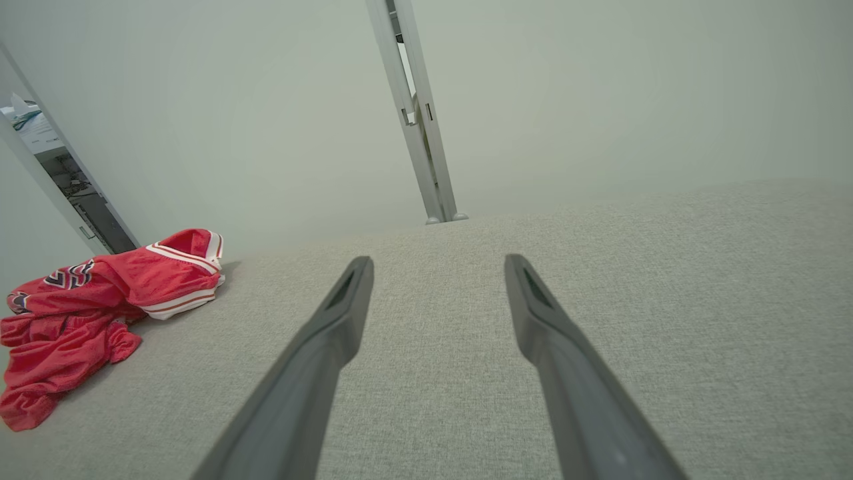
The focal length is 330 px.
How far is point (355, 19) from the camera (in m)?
0.64
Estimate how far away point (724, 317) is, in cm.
23.0
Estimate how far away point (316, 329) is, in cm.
8.0
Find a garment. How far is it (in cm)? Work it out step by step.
Position in the image: (86, 306)
Opposite edges: (67, 266), (130, 355)
Size in the image = √((130 − 67)² + (355 − 266)²) = 109 px
Physical size ≈ 13.4 cm
Depth = focal length × physical size / size in the image = 330 × 13.4 / 109 = 40.6 cm
